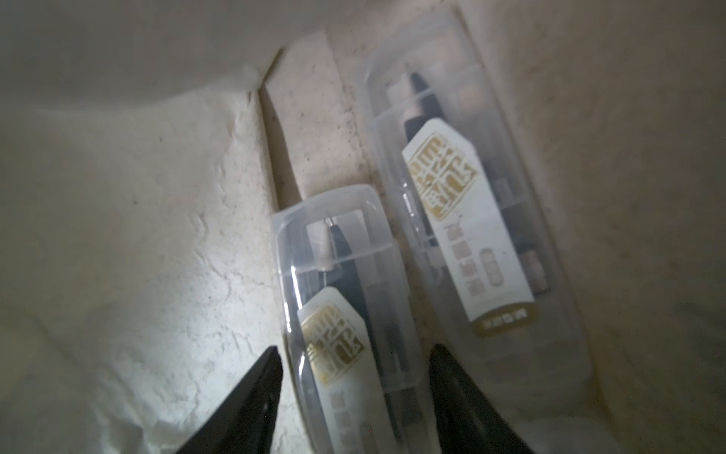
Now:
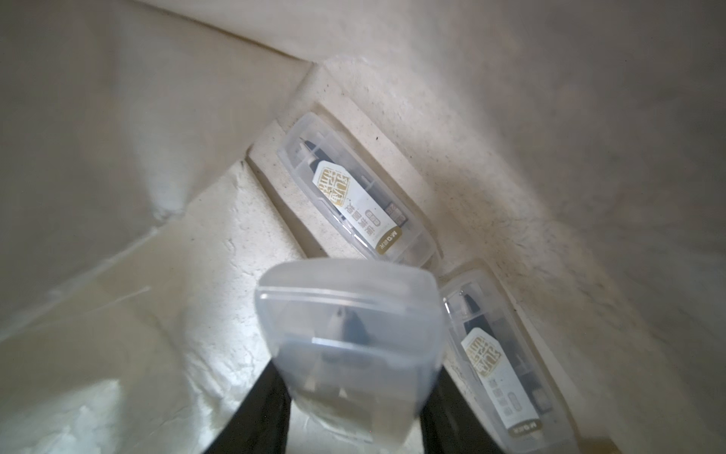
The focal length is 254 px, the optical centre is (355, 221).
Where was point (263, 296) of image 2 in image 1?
moved
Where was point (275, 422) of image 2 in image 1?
on the gripper
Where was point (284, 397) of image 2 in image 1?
on the gripper
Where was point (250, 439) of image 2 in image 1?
on the gripper
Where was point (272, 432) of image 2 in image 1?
on the gripper
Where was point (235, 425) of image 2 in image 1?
on the gripper
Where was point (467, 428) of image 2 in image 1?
on the gripper
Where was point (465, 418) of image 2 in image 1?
on the gripper
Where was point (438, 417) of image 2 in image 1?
on the gripper
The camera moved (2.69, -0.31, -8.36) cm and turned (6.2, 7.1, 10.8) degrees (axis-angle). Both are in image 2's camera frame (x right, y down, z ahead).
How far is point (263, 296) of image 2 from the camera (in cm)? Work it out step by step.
Match in image 1: it moved, so can't triangulate
Depth ≈ 8.6 cm
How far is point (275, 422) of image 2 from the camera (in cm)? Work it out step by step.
Match in image 1: it moves with the camera, so can't triangulate
Depth ≈ 8.1 cm
